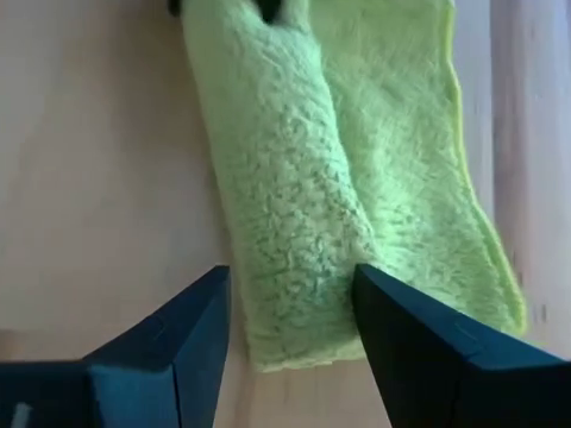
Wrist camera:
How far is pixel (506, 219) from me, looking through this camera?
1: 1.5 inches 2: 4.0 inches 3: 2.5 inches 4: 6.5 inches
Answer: 4: 6.5 inches
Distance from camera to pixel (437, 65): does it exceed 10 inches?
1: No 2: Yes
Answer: 1: No
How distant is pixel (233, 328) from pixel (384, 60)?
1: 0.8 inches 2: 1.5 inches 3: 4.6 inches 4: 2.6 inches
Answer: 3: 4.6 inches
